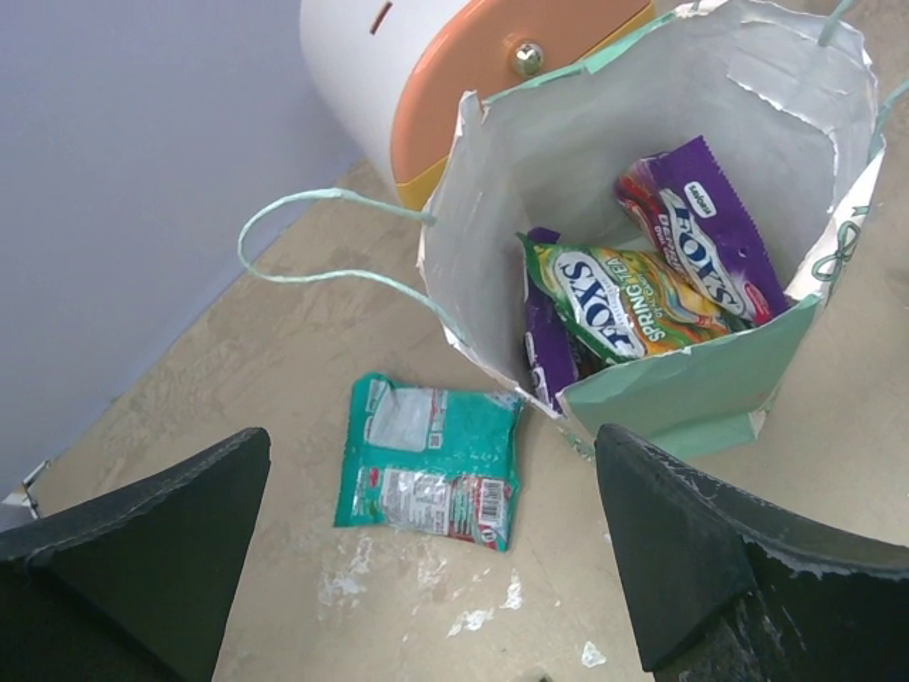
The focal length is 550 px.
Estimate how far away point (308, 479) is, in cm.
51.8
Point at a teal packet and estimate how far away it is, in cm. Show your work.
Location: (426, 459)
Edge pixels: (346, 448), (518, 475)
Size in pixels = sqrt((518 - 346)**2 + (475 - 448)**2) = 174 px
True size ~ 15.1 cm
Depth = focal length * true size / size in pixels = 550 * 15.1 / 174 = 47.7 cm
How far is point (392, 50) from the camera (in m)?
0.343
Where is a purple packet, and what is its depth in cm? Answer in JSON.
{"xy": [703, 228], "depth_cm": 31.5}
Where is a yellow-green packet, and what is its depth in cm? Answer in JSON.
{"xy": [625, 291], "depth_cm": 35.8}
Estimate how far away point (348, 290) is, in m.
0.582
